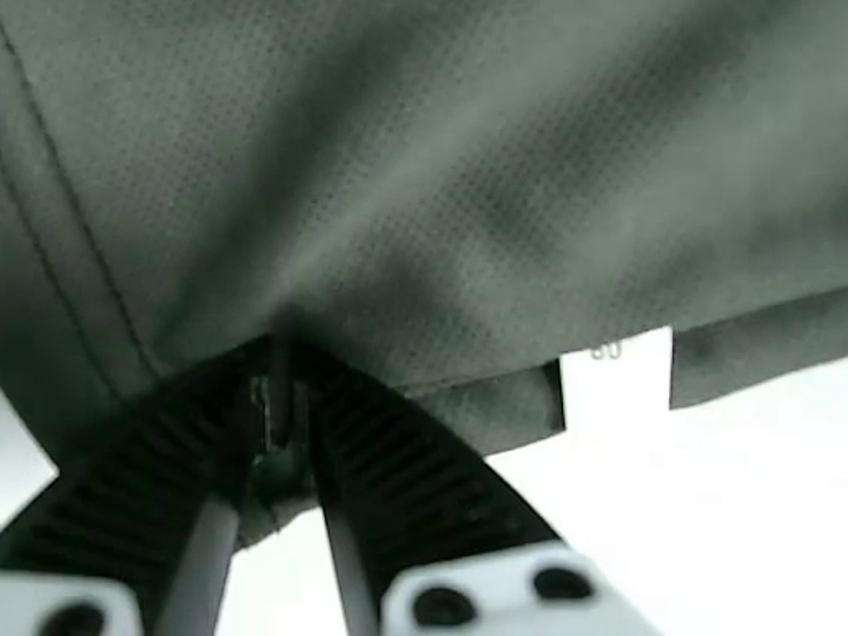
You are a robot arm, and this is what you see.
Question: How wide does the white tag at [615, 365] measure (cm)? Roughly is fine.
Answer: 2cm.

